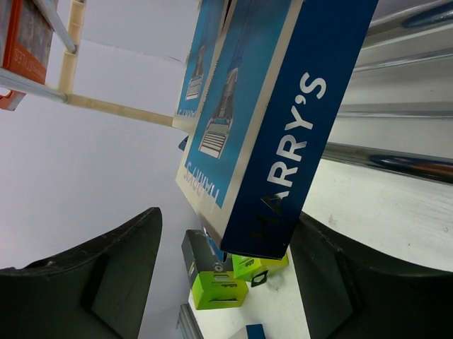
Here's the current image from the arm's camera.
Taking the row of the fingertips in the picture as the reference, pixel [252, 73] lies above it.
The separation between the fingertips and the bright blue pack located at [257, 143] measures 0.05 m.
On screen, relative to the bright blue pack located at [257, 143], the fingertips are lower.
